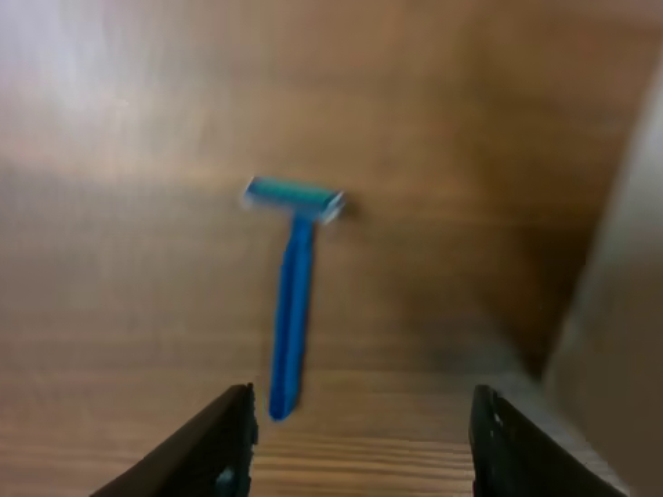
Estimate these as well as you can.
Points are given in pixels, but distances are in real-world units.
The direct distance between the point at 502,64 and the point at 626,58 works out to 59 mm.
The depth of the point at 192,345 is 223 mm.
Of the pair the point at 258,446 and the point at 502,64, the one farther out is the point at 258,446.
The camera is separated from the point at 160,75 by 194 mm.
